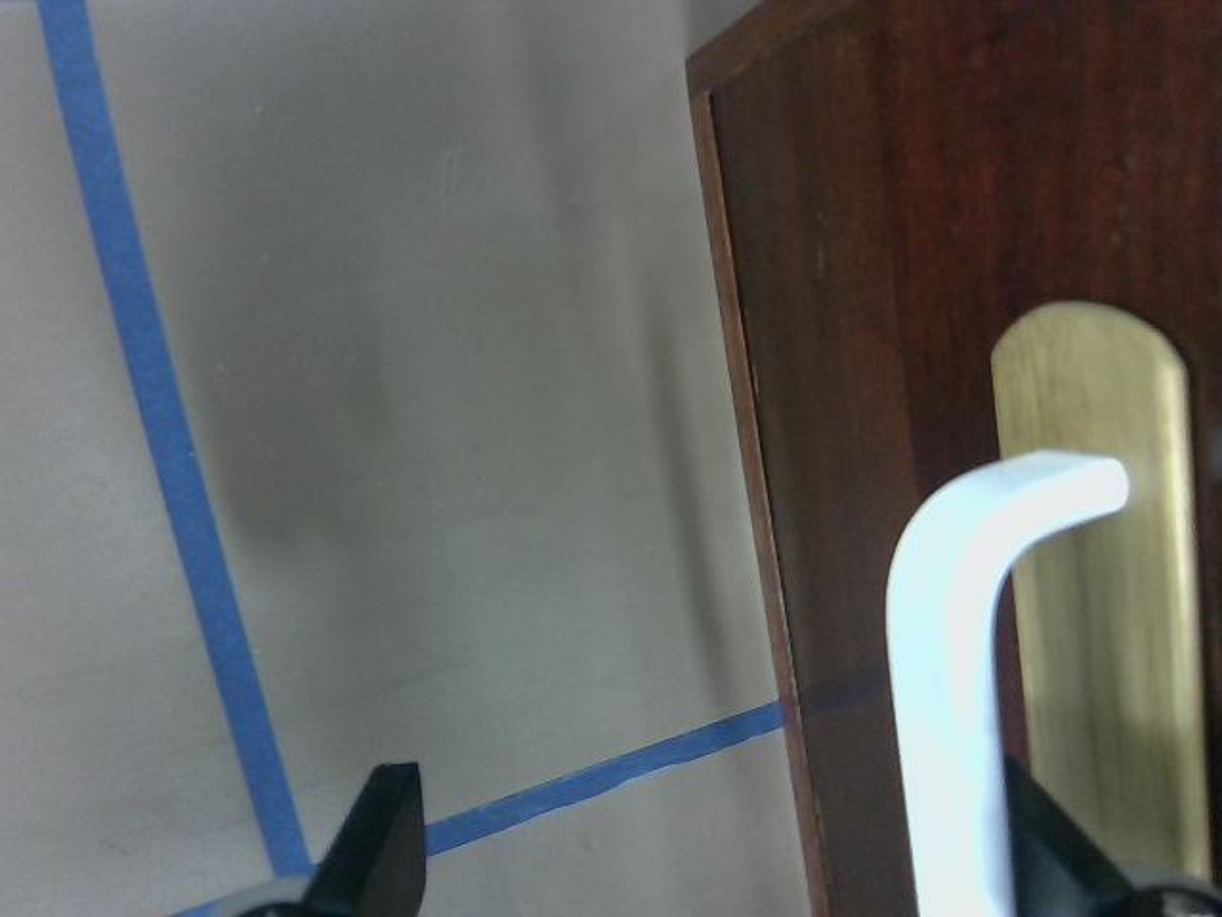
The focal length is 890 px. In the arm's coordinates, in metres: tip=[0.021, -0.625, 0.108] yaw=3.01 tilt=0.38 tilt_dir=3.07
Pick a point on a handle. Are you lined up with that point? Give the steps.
Handle: at (965, 535)
Spot straight below the gripper: (522, 625)
Gap right in the picture: about 0.029 m
Gap up in the picture: about 0.048 m
Picture right, in the arm's axes = (cos(yaw), sin(yaw)) = (cos(3.01), sin(3.01)) = (-0.991, 0.131)
Picture up, in the arm's axes = (-sin(yaw), cos(yaw)) = (-0.131, -0.991)
Move = gap right * picture right + gap up * picture up = 0.029 * (-0.991, 0.131) + 0.048 * (-0.131, -0.991) = (-0.035, -0.044) m
Goal = tip + move = (0.021, -0.625) + (-0.035, -0.044) = (-0.014, -0.669) m
Distance to move = sqrt((-0.035)^2 + (-0.044)^2) = 0.056 m
Lined up (within 0.02 m)? 0.056 >= 0.02, so no
